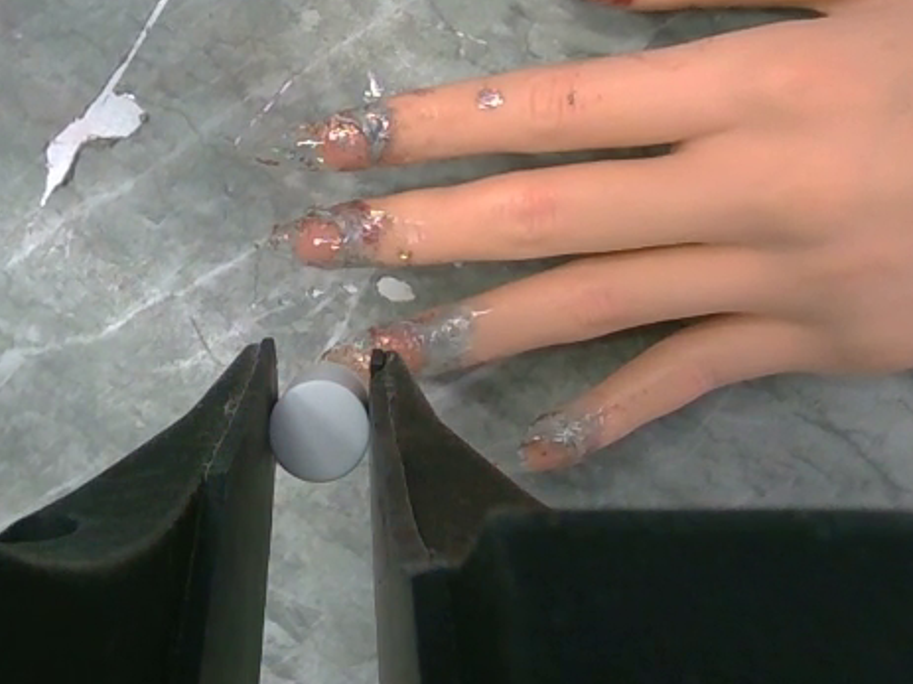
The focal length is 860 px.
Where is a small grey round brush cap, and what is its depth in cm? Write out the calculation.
Location: (320, 430)
Edges: (319, 373), (319, 481)
Size in the image = 481 − 373 = 108 px
True size ≈ 1.8 cm
Distance = focal length × true size ÷ size in the image = 860 × 1.8 ÷ 108 = 14.3 cm
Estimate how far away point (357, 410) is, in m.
0.140
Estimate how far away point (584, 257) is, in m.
0.175
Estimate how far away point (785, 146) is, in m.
0.150
